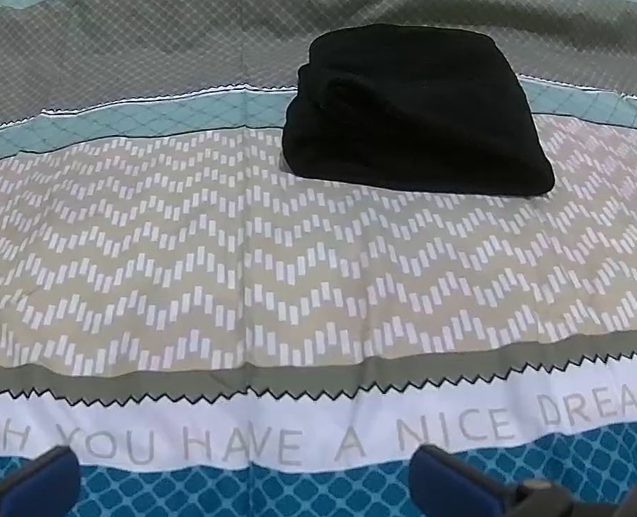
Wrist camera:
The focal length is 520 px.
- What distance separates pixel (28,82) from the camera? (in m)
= 0.578
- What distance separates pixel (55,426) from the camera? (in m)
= 0.249
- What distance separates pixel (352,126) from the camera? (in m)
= 0.399
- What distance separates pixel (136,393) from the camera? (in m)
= 0.272
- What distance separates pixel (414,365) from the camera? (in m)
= 0.287
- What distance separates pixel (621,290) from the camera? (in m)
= 0.319
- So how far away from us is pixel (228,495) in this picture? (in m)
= 0.231
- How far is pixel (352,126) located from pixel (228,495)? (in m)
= 0.284
